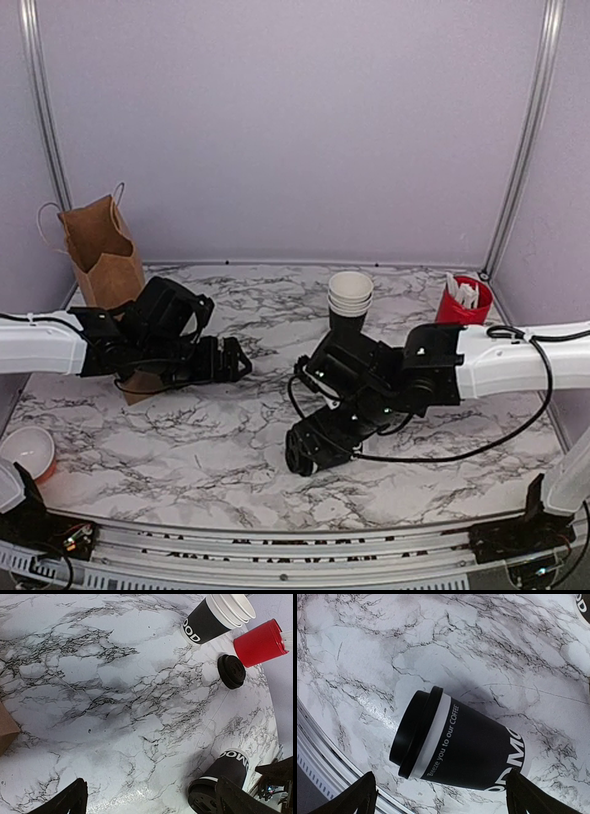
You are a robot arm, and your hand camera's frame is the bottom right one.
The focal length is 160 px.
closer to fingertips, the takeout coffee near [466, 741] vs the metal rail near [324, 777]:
the takeout coffee
